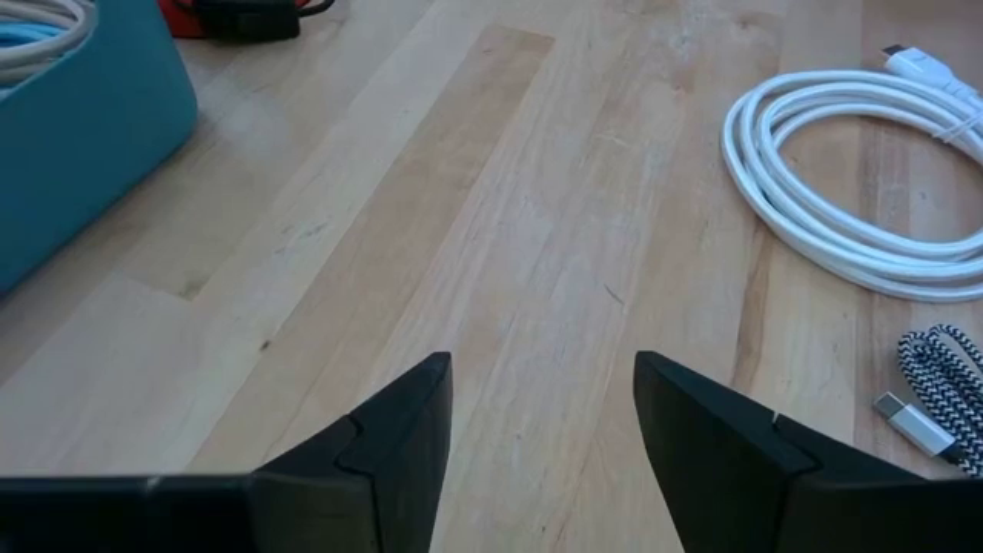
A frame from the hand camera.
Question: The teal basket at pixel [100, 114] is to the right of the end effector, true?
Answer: Nope

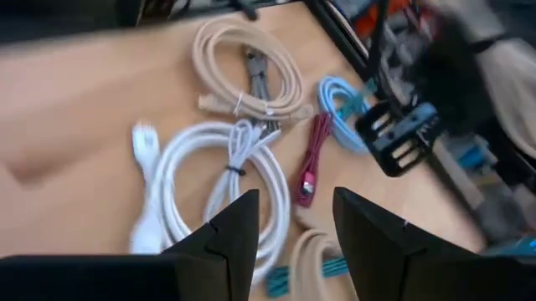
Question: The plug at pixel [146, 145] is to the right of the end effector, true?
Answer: Nope

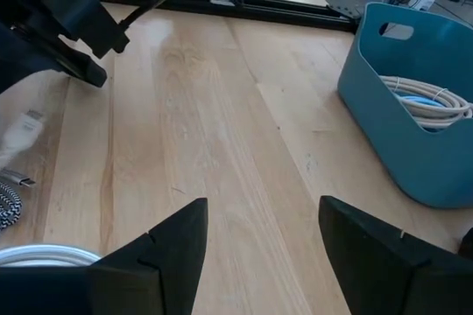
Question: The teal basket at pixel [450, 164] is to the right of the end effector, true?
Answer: Yep

